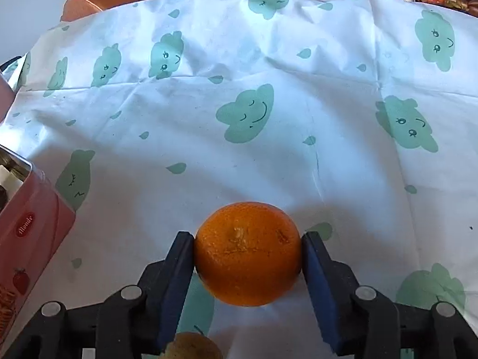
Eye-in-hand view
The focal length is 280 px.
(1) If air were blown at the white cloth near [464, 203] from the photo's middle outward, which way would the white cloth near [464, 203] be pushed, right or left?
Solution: right
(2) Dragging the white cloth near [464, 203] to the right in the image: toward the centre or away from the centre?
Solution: away from the centre
